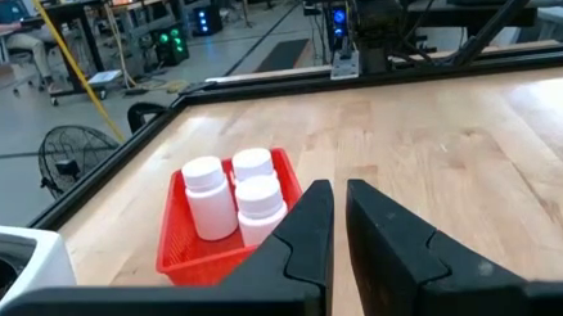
Operator: How much is the width of the round white cap at [260, 201] in meters?
Robot: Around 0.035 meters.
